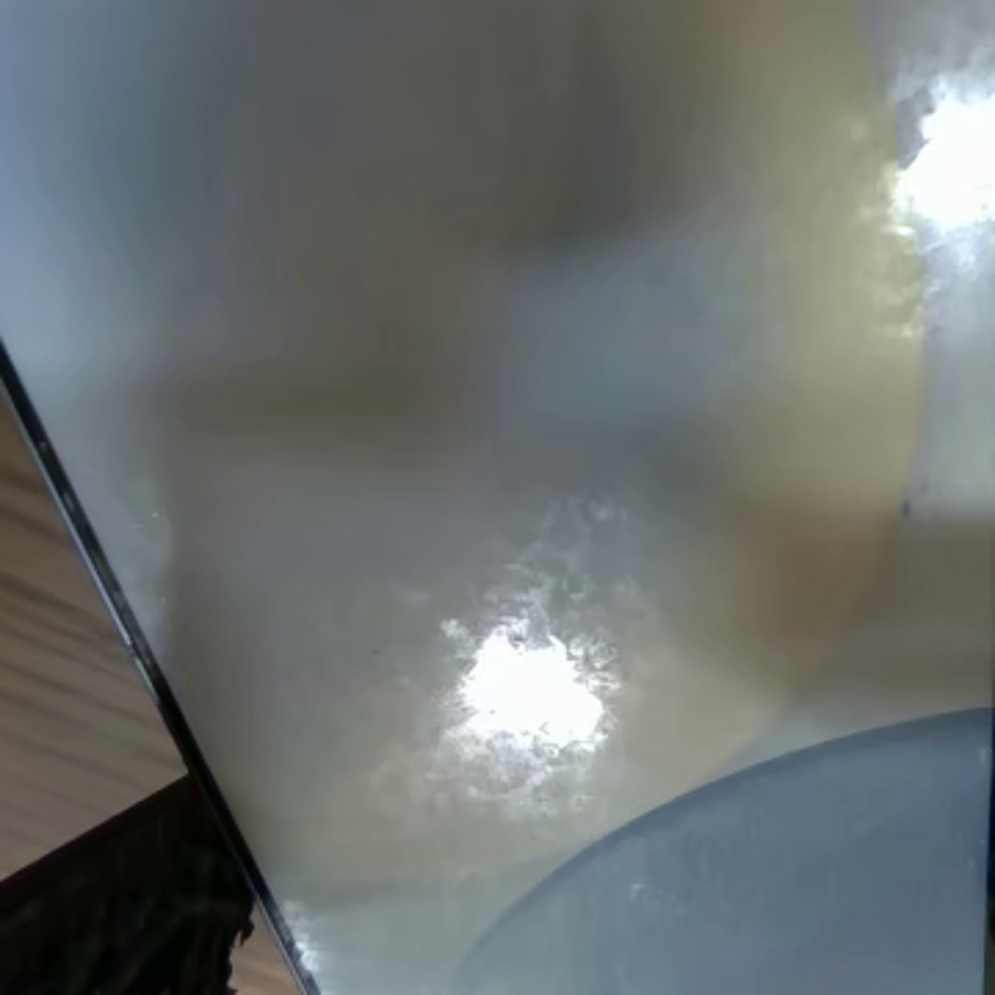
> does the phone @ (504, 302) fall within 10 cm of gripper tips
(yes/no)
yes
